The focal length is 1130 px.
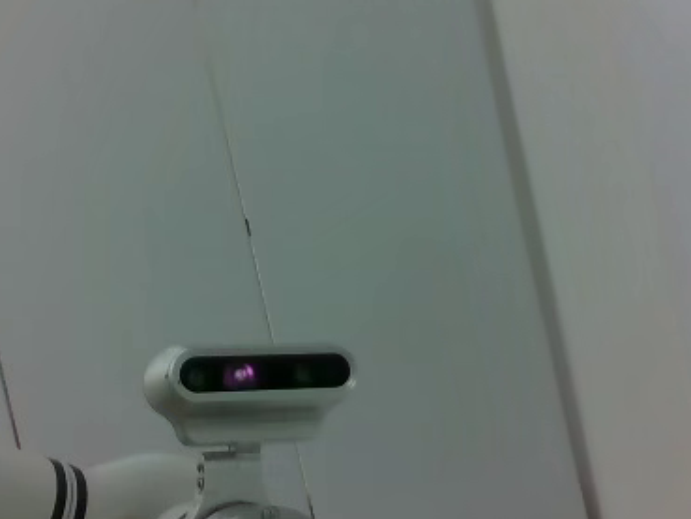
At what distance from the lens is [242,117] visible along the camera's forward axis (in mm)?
1647

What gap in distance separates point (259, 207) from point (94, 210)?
0.782 ft

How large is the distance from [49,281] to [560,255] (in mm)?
721

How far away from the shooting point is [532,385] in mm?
1596

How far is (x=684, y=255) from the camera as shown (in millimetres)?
1080

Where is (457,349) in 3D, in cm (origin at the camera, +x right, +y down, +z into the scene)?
(15.9, 12.8, 160.6)

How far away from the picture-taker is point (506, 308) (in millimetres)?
1609

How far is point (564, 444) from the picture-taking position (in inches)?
62.41

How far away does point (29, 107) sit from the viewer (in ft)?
5.382

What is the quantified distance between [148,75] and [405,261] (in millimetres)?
460

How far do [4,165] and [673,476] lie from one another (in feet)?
3.296

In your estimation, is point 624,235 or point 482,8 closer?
point 624,235

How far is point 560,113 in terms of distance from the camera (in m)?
1.386

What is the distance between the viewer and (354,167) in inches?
64.49

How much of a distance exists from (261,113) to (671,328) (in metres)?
0.715

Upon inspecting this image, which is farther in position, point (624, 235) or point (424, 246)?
point (424, 246)

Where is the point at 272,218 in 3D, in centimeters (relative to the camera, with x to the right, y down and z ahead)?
(-10.6, -6.0, 163.5)

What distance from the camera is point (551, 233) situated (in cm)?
152.4

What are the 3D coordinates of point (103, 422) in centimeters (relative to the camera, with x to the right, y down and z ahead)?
(-34.3, 23.2, 160.2)

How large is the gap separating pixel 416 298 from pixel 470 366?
0.122 metres
